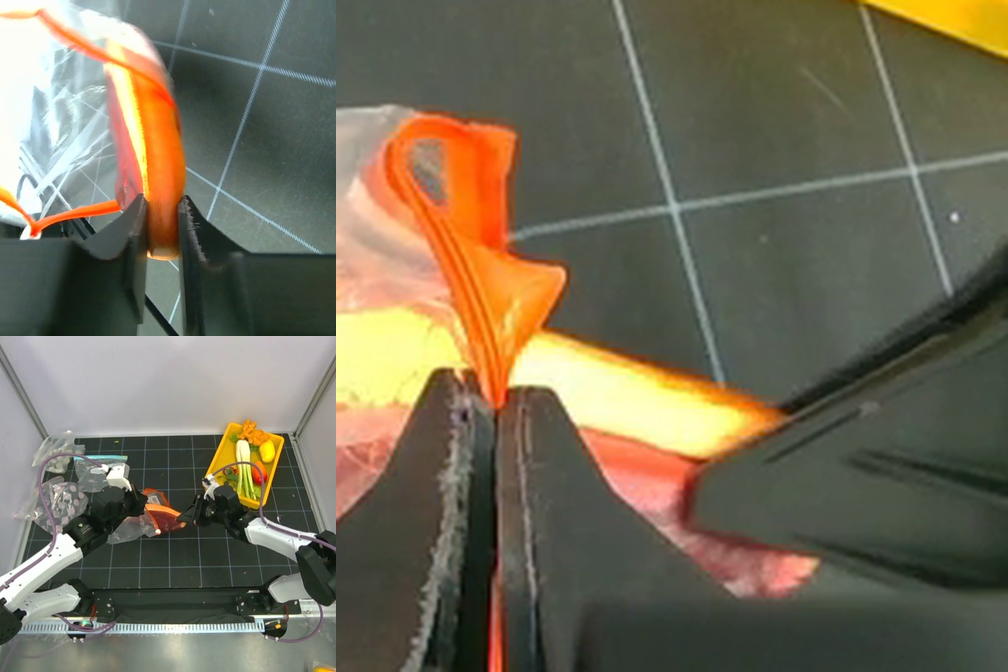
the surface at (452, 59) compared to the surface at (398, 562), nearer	the surface at (398, 562)
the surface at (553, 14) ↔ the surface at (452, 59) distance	4.1cm
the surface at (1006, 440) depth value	26.9cm
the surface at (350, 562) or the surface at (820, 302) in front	the surface at (350, 562)
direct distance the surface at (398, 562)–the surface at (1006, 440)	19.5cm
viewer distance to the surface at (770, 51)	46.7cm
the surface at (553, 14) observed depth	42.5cm
